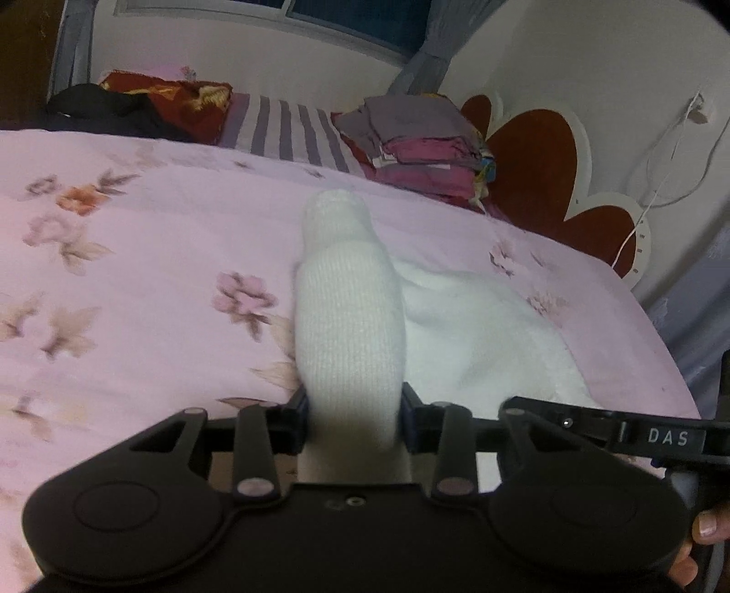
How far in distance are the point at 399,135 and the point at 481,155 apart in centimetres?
36.4

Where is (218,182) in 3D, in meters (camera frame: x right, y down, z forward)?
(-0.155, -0.142, 0.336)

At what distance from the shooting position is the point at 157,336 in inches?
8.02

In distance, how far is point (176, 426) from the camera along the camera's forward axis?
0.084 m

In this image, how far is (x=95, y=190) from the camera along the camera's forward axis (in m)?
0.247

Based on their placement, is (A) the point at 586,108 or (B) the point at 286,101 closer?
(A) the point at 586,108

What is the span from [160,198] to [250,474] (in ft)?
1.029

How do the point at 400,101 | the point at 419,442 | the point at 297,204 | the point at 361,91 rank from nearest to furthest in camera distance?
the point at 419,442
the point at 297,204
the point at 400,101
the point at 361,91

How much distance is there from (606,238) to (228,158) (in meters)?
1.163

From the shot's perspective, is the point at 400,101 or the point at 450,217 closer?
the point at 450,217

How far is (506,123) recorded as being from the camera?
1.360 meters

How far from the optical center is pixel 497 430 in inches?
3.61

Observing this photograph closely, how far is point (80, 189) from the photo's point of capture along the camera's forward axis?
0.783ft

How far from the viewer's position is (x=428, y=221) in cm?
46.9

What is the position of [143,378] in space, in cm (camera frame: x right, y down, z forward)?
(-13.6, 4.3, 18.3)

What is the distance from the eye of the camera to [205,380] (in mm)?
202

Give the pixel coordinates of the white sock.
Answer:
[349, 315]

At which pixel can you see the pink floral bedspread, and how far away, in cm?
(137, 256), 23.3 cm

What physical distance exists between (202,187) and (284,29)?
5.083ft
